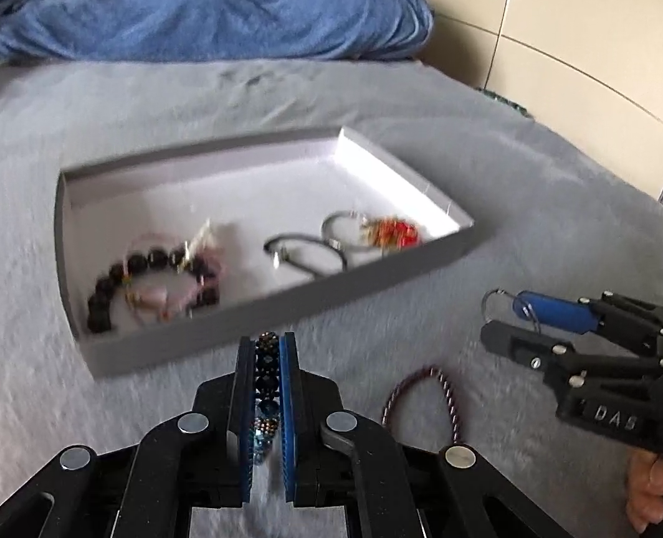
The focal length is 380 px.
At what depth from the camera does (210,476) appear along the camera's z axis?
6.1 centimetres

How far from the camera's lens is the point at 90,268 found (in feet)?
0.75

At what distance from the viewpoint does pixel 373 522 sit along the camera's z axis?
49 millimetres

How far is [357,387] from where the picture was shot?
20.8cm

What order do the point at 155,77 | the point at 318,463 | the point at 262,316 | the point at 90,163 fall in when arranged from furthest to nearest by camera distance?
the point at 155,77 > the point at 90,163 > the point at 262,316 > the point at 318,463

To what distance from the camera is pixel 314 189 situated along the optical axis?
0.35 meters

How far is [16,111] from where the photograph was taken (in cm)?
41.0

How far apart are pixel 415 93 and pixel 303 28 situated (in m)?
0.37

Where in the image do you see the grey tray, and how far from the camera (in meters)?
(269,322), 0.218 meters

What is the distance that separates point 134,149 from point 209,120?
12.2 centimetres

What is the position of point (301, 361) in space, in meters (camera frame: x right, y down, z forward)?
(-0.016, 0.053, 0.215)

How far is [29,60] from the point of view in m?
0.60

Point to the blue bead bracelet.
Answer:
[265,385]

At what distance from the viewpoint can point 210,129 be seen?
1.447ft

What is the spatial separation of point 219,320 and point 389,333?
10.9 centimetres

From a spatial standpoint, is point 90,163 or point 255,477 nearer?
point 255,477

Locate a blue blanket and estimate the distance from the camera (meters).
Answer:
[206, 5], 0.761 meters

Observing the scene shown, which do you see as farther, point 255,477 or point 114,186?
point 114,186

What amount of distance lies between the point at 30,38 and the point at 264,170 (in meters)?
0.80

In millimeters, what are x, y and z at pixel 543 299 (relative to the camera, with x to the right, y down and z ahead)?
(138, 21, 221)
